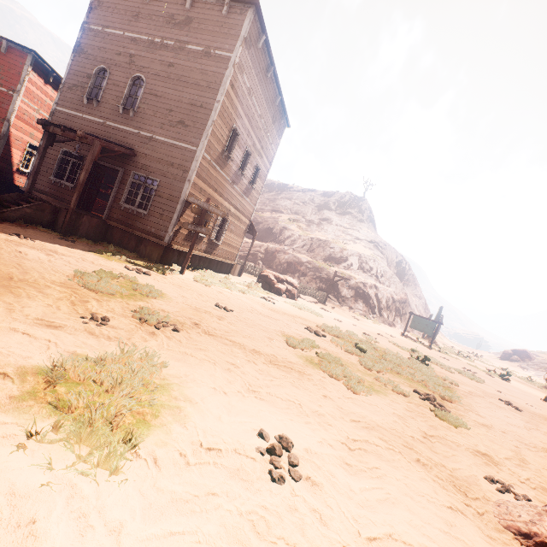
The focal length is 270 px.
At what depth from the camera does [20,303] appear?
3.74 m

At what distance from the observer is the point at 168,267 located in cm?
1071

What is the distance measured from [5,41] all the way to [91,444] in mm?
19141

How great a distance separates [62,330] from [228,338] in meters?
2.80

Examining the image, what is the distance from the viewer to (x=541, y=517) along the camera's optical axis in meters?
2.89

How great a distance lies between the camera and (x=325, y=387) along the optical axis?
4.88 metres

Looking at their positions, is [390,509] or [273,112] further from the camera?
[273,112]

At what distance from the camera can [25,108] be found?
524 inches

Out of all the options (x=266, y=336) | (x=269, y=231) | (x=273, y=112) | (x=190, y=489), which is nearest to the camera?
(x=190, y=489)

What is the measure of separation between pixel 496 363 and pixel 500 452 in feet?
140

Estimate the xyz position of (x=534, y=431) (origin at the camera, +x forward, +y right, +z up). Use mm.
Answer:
(7508, 7168, -4329)

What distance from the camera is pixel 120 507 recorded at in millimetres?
1650

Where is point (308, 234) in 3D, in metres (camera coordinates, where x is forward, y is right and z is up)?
(36.97, 4.68, 5.26)

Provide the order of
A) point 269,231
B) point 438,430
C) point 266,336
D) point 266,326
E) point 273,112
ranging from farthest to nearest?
point 269,231 > point 273,112 > point 266,326 > point 266,336 > point 438,430

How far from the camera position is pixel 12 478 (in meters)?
1.60

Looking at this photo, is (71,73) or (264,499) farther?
(71,73)

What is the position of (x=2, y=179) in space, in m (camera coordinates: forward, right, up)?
(13.54, -13.39, 4.63)

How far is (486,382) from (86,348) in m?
16.9

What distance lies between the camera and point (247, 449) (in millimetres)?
2521

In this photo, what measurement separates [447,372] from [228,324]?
34.9 feet

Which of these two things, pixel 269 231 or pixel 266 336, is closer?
pixel 266 336

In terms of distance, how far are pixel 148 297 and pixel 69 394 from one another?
4088 mm

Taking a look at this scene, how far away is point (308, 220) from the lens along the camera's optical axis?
43375mm
